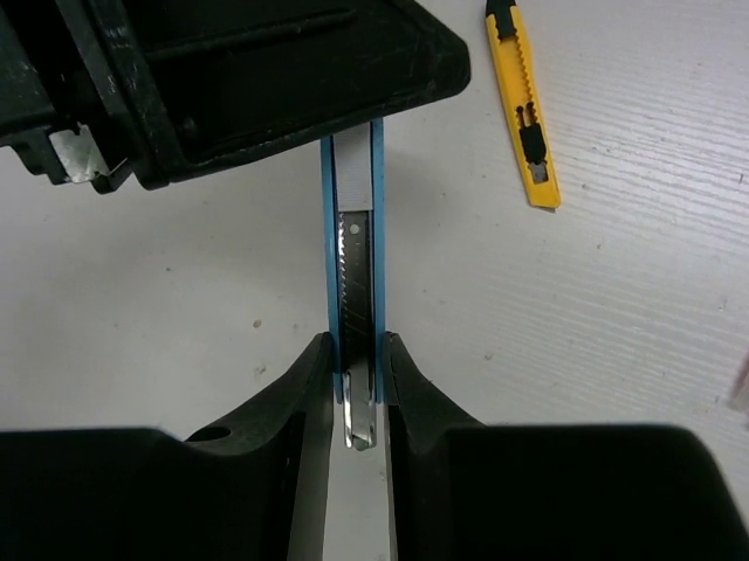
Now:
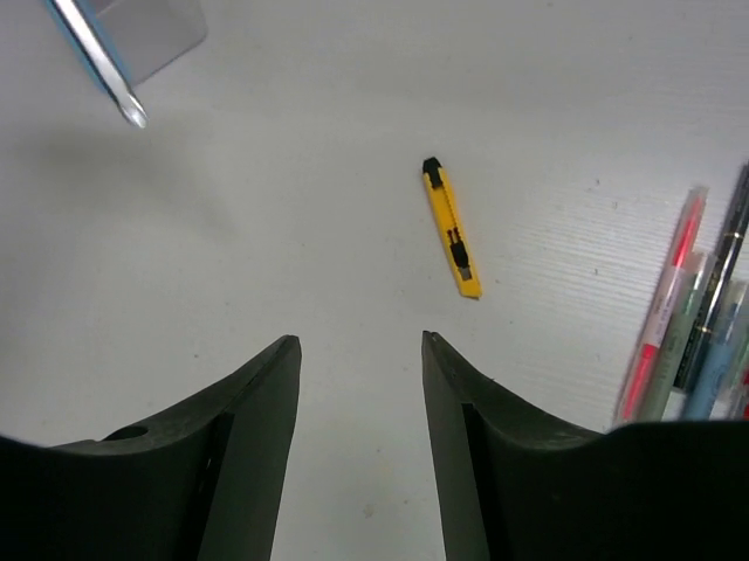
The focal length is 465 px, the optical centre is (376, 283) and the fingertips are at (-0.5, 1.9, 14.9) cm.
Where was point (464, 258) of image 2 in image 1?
[539, 150]
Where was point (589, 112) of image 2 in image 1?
out of view
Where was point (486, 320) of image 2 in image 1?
[563, 243]
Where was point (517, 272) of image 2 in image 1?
[615, 174]
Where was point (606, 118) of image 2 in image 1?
out of view
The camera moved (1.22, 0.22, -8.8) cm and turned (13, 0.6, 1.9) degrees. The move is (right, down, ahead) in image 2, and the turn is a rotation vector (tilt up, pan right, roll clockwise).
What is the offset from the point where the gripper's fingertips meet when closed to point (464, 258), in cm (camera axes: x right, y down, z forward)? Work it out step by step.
Match in image 1: (539, 150)
Lens distortion: small
With the camera's turn undone = (539, 150) rotated by (-13, -0.6, -1.9) degrees = (525, 254)
Disparity in x = 525 − 464 = 61 px
Pixels from centre = 525 − 376 = 149 px
Depth = (focal length × move right − pixels from centre × move ahead) / disparity = (465 × 1.22 − 149 × (-8.8)) / 61 = (567.3 − (-1311.2)) / 61 = 1878.5 / 61 = 30.8 cm
Right of the camera = (x − centre x) × depth / focal length = (464 − 376) × 30.8 / 465 = 5.8 cm
Down from the camera = (y − centre y) × depth / focal length = (258 − 283) × 30.8 / 465 = -1.7 cm
From the fingertips = (right, down, depth) − fingertips = (5.8, -1.7, 30.8) − (-0.5, 1.9, 14.9) = (6.3, -3.6, 15.9) cm
Would closing now pinch that exact spot? no
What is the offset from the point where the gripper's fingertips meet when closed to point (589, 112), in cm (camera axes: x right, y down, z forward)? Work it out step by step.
Match in image 1: out of view, so can't triangulate
Depth ≈ 30.4 cm
Right of the camera ≈ 14.1 cm
Down from the camera ≈ -11.3 cm
From the fingertips = (right, down, depth) − fingertips = (14.1, -11.3, 30.4) − (-0.5, 1.9, 14.9) = (14.6, -13.2, 15.5) cm
Would closing now pinch that exact spot? no
